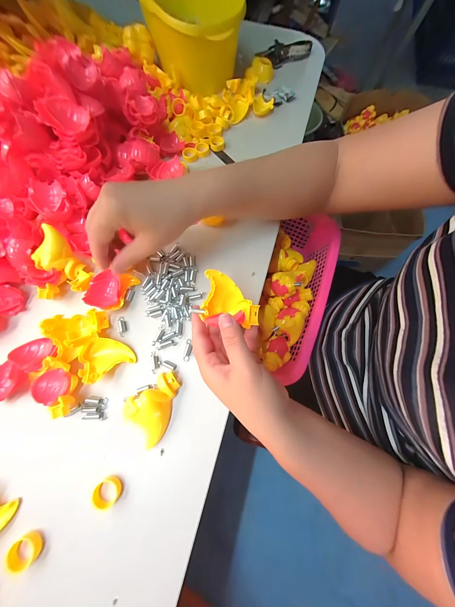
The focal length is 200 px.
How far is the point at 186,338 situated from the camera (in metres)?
0.278

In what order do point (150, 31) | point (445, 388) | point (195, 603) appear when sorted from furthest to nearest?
point (195, 603)
point (150, 31)
point (445, 388)

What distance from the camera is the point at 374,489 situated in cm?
20.7

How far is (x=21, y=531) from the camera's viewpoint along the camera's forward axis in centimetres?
20.7

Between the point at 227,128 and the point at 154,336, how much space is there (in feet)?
1.364

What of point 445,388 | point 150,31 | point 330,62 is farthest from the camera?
point 330,62

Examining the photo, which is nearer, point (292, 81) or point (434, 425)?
point (434, 425)

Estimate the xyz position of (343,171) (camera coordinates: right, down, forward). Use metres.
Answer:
(0.148, -0.168, 0.260)

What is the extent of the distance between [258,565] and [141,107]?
1.556 m

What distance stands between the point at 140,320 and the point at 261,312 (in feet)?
0.667

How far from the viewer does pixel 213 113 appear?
1.298ft

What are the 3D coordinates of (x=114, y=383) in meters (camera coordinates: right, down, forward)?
(-0.143, 0.101, 0.259)

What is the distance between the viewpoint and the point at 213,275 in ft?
0.753

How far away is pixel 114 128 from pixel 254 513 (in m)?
1.540

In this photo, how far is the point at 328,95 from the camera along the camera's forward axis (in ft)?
3.911

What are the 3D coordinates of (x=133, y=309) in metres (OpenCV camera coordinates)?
(-0.132, 0.008, 0.286)

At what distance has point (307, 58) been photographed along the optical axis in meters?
0.460

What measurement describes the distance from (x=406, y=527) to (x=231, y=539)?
110.7 cm

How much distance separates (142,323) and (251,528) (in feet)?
4.198

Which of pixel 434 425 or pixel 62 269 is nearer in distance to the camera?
pixel 434 425

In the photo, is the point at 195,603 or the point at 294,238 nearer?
the point at 294,238

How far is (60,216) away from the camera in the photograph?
27.4 cm

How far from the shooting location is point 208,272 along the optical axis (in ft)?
0.748
